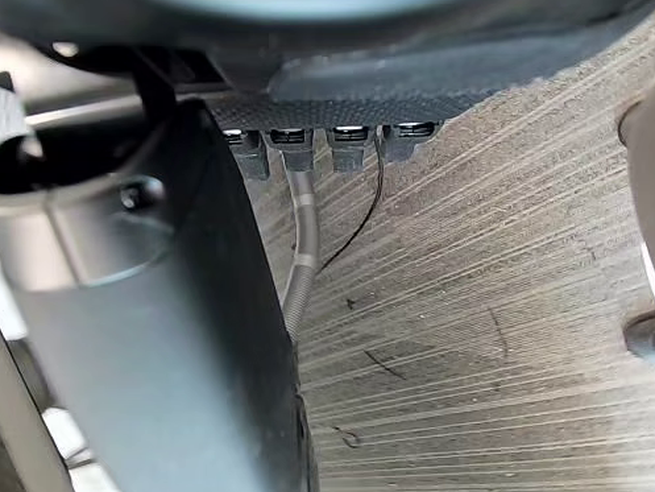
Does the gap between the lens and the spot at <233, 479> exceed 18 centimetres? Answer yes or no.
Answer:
No
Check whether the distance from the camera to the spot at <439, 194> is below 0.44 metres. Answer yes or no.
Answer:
No
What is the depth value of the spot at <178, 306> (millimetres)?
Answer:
Approximately 58 millimetres.
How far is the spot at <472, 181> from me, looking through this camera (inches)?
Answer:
It's about 25.3 inches away.
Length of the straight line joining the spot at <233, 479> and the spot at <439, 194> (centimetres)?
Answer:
Somewhere around 65.6 centimetres.
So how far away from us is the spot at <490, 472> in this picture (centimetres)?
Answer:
The spot at <490, 472> sits about 77.4 centimetres away.
